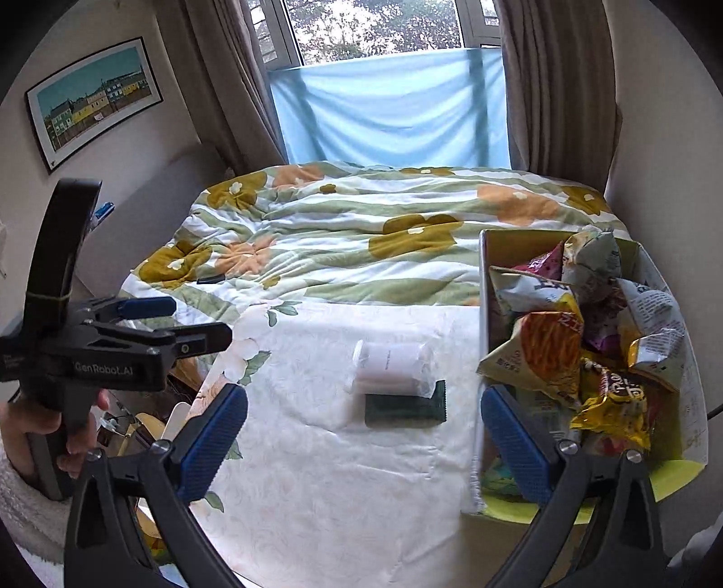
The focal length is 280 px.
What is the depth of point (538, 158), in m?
0.995
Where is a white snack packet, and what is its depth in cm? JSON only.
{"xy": [392, 369], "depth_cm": 31.7}
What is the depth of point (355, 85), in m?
1.106
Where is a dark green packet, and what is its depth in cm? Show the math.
Position in the image: (407, 405)
Edge pixels: (364, 406), (446, 402)
Apparent size = sqrt((446 - 364)^2 + (406 - 402)^2) = 82 px
True size: about 9.9 cm
Depth = focal length * true size / apparent size = 280 * 9.9 / 82 = 33.8 cm
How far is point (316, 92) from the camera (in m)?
1.164
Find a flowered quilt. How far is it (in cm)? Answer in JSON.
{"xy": [362, 235], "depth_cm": 89.3}
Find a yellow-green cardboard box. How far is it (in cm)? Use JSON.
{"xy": [486, 290], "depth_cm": 25.2}
